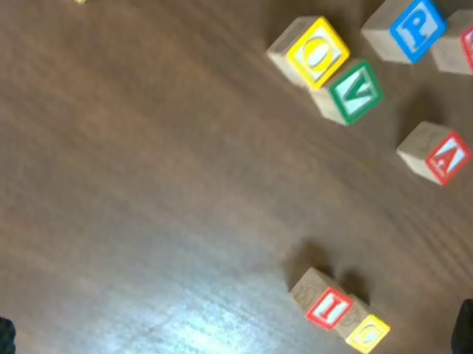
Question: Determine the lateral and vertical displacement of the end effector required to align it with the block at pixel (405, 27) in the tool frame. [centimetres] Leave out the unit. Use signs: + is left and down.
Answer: (-11.1, -4.7)

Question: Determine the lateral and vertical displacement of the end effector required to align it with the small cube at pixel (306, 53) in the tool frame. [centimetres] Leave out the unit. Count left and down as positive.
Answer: (-5.0, -3.4)

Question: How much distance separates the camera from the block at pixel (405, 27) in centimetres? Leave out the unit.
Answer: 25.0

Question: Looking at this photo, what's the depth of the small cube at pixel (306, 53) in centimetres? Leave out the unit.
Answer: 24.0

